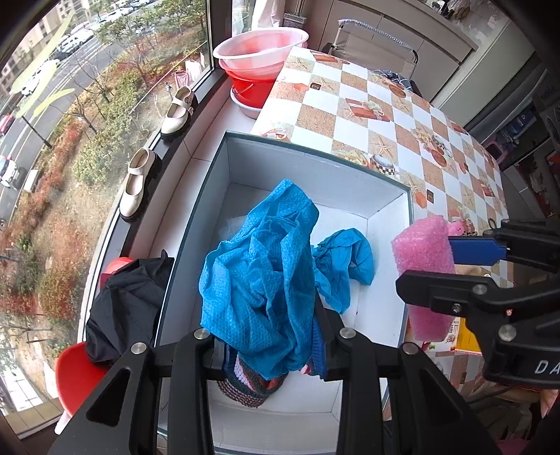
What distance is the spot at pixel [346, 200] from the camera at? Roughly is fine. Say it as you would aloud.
ten inches
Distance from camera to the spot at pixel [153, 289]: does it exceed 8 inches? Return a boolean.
true
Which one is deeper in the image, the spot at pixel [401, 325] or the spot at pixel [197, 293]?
the spot at pixel [197, 293]
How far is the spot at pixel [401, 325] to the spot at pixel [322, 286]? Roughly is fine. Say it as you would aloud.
three inches
